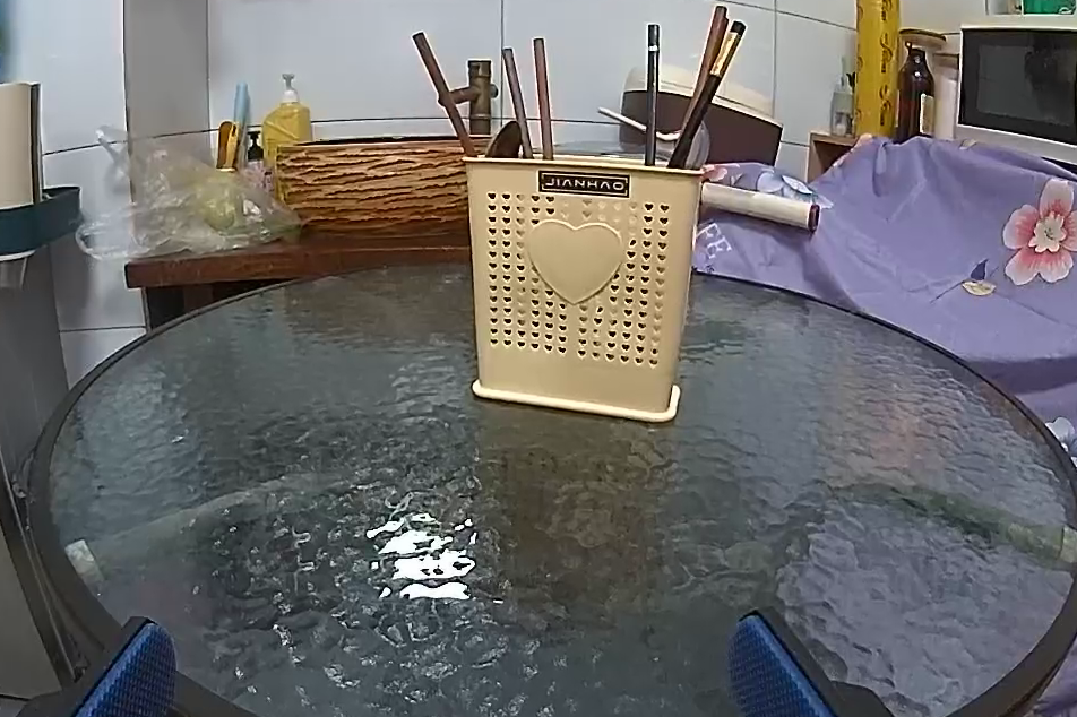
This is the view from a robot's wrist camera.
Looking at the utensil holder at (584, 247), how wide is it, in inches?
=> 5.2in
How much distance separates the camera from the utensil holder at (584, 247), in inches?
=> 15.4in
